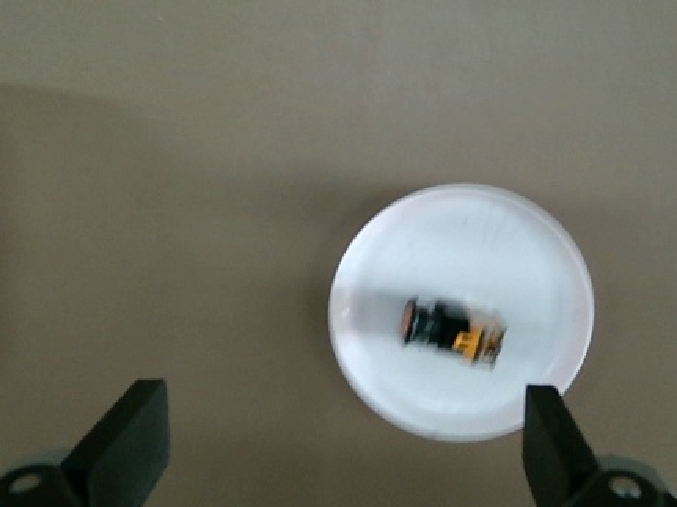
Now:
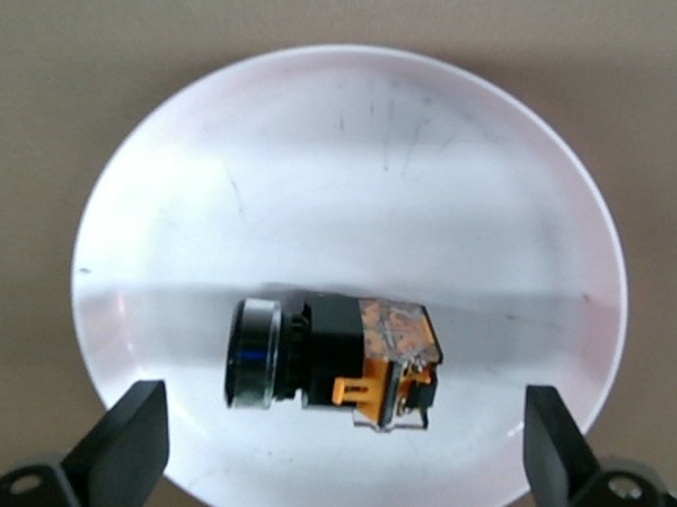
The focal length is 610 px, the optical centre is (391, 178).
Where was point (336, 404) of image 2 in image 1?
[454, 350]
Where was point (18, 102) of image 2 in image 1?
[314, 195]
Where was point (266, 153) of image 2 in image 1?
[428, 231]
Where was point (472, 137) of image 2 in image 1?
[525, 233]
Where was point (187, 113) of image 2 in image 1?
[399, 209]
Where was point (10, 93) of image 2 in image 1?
[311, 190]
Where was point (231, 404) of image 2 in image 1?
[407, 343]
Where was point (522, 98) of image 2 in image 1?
[549, 218]
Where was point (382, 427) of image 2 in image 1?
[473, 367]
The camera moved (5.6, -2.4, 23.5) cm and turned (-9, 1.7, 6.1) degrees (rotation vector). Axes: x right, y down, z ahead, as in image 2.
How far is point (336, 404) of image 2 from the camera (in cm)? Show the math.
Same point in image 1: (454, 350)
Lens distortion: small
With the camera's turn undone = (454, 350) rotated by (9, -1.7, -6.1) degrees = (446, 244)
Disparity in y = 244 - 404 = -160 px
Pixels from centre = 244 - 178 = 66 px
Depth = (focal length × move down - pixels from centre × move ahead) / disparity = (610 × (-2.4) - 66 × 23.5) / (-160) = (-1464 - 1551) / (-160) = -3015 / (-160) = 18.8 cm
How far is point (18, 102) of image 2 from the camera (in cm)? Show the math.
Same point in image 1: (314, 195)
Lens distortion: small
With the camera's turn undone = (314, 195) rotated by (9, -1.7, -6.1) degrees = (292, 108)
Disparity in x = 292 - 18 = 274 px
Pixels from centre = 292 - 391 = -99 px
Depth = (focal length × move right - pixels from centre × move ahead) / disparity = (610 × 5.6 - (-99) × 23.5) / 274 = (3416 - (-2326.5)) / 274 = 5742.5 / 274 = 21.0 cm
